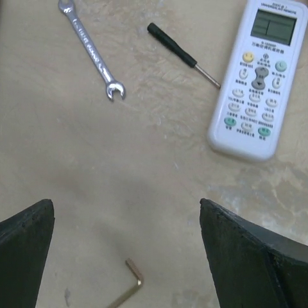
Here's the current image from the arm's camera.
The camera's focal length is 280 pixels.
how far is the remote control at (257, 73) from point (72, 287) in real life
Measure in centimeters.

21.1 cm or so.

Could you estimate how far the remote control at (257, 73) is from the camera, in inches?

About 8.4 in from the camera.

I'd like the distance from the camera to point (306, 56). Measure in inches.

It's roughly 9.5 in from the lens.

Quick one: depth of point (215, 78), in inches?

I'd say 9.3 in.

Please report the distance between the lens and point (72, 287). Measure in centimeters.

20.3 cm.

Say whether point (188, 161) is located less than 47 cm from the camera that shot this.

Yes.

